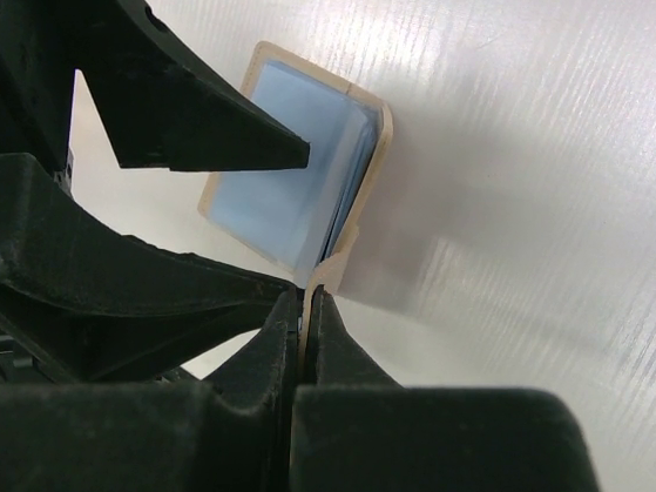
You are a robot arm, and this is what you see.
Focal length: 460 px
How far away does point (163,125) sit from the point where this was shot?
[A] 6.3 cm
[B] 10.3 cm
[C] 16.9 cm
C
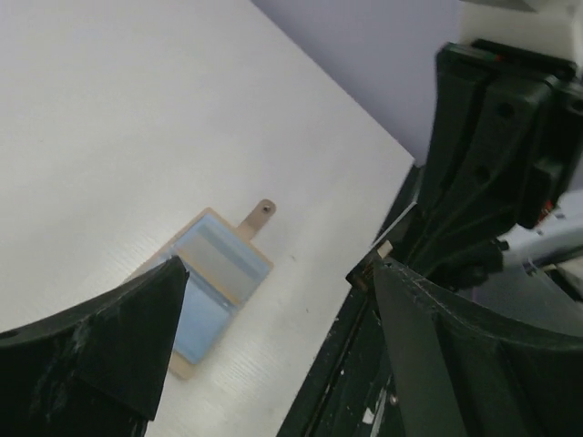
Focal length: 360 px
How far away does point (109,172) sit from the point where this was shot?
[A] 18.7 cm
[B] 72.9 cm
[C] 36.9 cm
C
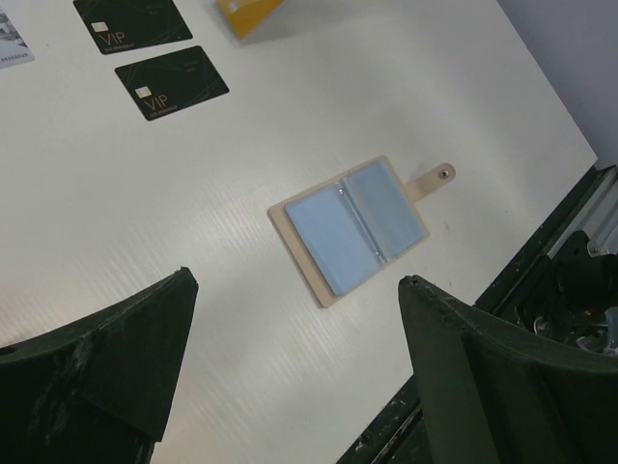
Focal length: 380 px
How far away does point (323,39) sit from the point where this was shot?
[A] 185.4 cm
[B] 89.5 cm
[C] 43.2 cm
C
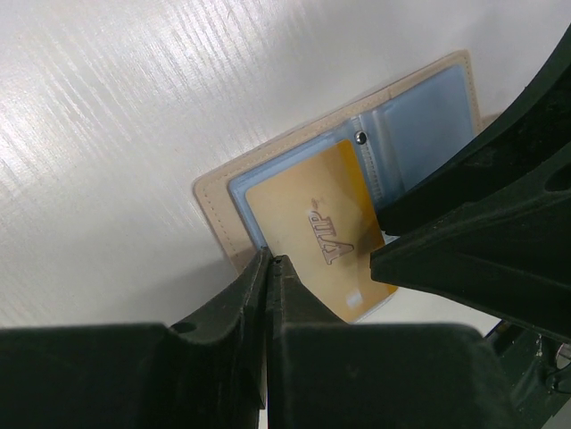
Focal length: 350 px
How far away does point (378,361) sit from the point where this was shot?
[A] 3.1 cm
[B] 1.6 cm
A
